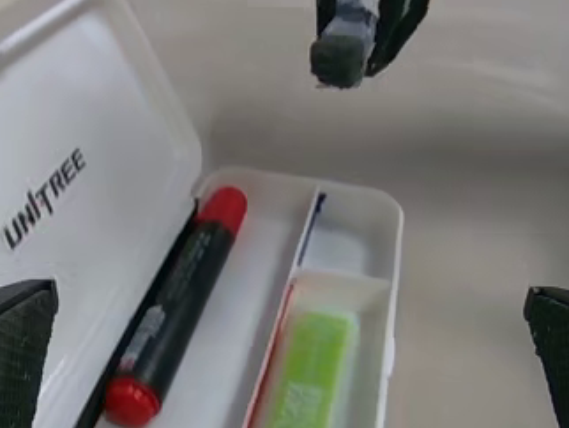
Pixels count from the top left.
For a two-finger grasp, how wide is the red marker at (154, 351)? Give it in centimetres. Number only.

1.6

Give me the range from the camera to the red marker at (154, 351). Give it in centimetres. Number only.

22.0

